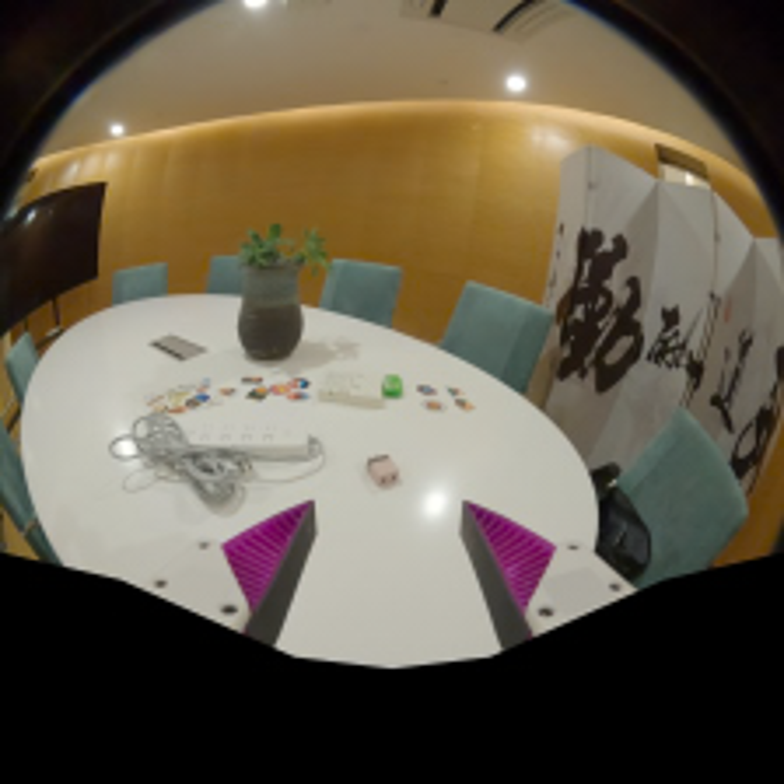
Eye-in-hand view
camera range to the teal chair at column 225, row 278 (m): 1.686
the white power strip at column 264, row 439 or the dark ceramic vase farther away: dark ceramic vase
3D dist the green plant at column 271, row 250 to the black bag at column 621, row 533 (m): 1.112
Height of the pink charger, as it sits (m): 0.023
